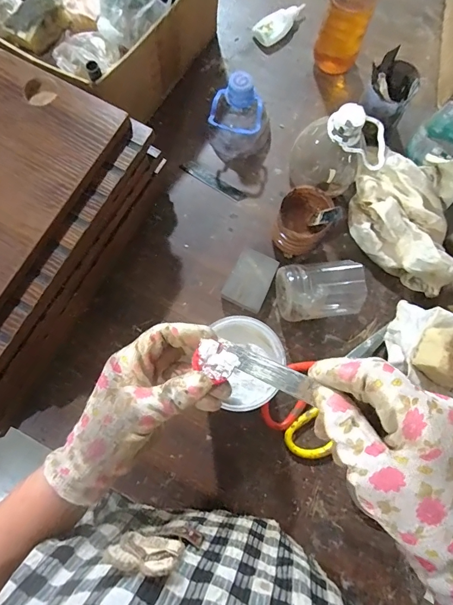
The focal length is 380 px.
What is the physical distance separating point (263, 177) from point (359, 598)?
0.521 metres

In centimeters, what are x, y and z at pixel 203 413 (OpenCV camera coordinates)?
(-2.7, 13.5, 45.6)

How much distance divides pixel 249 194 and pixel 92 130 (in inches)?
8.76

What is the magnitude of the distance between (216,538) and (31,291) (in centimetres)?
26.7

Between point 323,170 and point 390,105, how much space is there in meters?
0.122

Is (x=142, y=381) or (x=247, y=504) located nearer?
(x=142, y=381)

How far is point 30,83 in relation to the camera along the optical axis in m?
0.384

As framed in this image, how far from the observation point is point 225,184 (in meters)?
0.520

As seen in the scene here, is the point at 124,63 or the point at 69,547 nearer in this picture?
the point at 69,547

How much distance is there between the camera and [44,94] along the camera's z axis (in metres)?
0.384

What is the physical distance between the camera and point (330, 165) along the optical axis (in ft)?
1.458

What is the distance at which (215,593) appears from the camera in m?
0.223

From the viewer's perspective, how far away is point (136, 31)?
434mm

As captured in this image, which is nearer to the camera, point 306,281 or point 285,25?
point 306,281

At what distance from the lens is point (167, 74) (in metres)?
0.501

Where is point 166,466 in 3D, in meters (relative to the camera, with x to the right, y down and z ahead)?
(-0.071, 0.193, 0.442)

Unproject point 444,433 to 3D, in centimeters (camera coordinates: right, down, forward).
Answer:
(10.8, 6.5, 18.6)

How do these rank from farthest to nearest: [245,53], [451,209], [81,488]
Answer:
[245,53]
[451,209]
[81,488]

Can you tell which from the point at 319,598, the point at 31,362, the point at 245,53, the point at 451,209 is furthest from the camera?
the point at 245,53

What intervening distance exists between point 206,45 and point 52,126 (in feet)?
0.985

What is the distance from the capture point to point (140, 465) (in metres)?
0.442

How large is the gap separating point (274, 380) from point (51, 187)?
272 mm

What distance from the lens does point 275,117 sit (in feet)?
1.771
